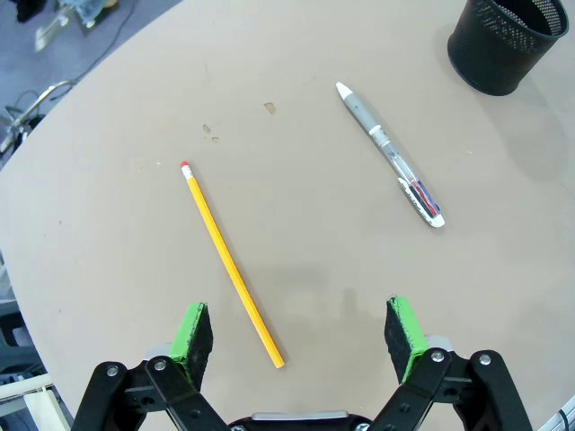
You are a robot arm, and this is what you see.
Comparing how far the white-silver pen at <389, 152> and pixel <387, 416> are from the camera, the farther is the white-silver pen at <389, 152>.
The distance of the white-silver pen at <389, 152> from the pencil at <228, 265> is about 15 centimeters.
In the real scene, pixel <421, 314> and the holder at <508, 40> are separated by 22 centimeters, point to point.
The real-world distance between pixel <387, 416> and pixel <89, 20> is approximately 202 centimeters.
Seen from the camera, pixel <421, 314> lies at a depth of 23 centimeters.
